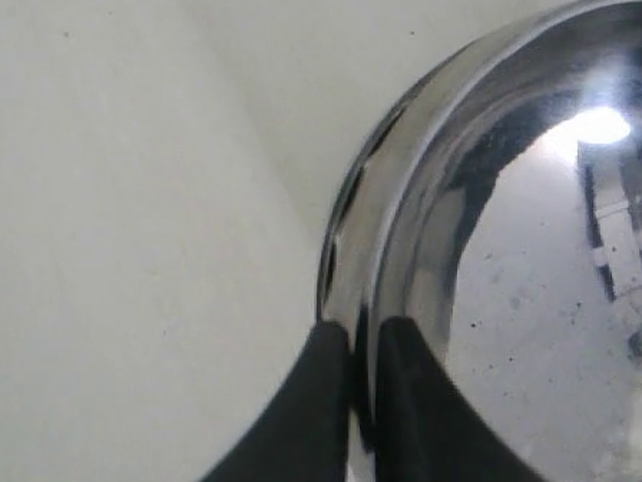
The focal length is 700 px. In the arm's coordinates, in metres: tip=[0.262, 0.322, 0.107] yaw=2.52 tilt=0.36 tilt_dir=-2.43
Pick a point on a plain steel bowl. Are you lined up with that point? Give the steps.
Plain steel bowl: pixel (589, 204)
Where the gripper would land: (330, 281)
Gap right in the image ≈ 0.064 m
Gap up in the image ≈ 0.027 m
Image right, in the arm's axes = (cos(yaw), sin(yaw)) = (cos(2.52), sin(2.52)) = (-0.813, 0.582)
Image up, in the arm's axes = (-sin(yaw), cos(yaw)) = (-0.582, -0.813)
Move = gap right · image right + gap up · image up = 0.064 · (-0.813, 0.582) + 0.027 · (-0.582, -0.813) = (-0.068, 0.015) m
New position = tip + move = (0.262, 0.322) + (-0.068, 0.015) = (0.194, 0.337) m
Length of the move = √((-0.068)² + 0.015²) = 0.070 m
Lined up (within 0.02 m)? 0.070 ≥ 0.02, so no
